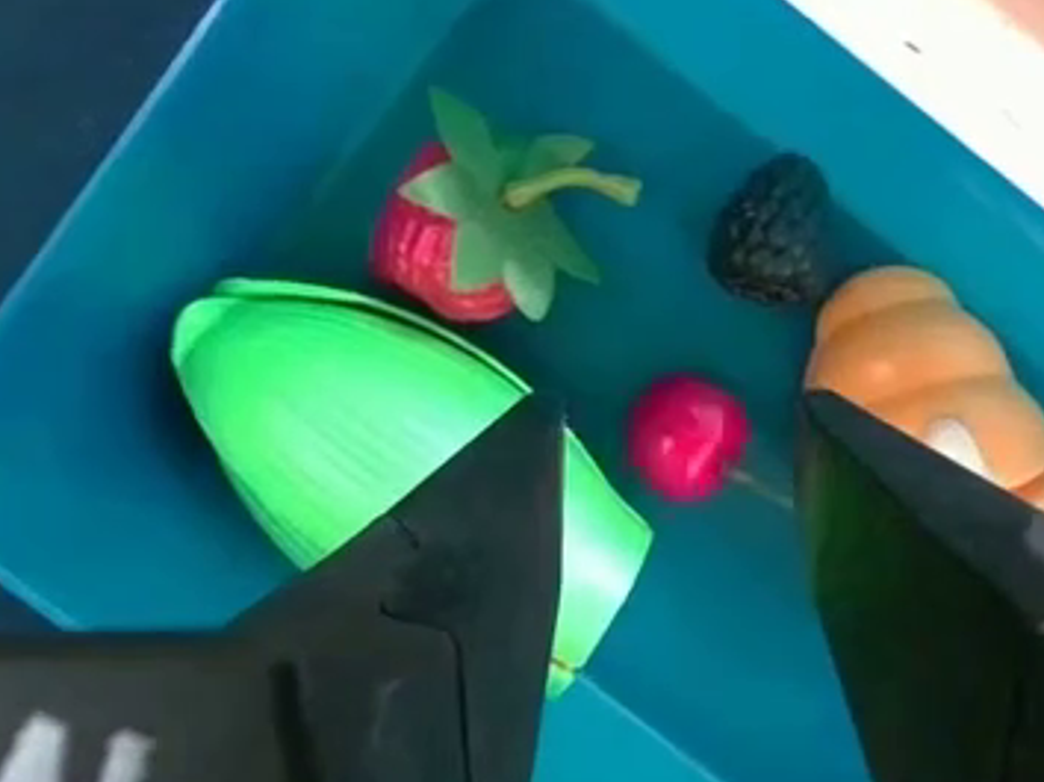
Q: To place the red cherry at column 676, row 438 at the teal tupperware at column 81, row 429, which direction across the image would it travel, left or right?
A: Left
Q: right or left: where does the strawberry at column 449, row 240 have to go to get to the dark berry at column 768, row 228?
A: Right
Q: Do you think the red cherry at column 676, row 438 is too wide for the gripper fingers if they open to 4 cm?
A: No
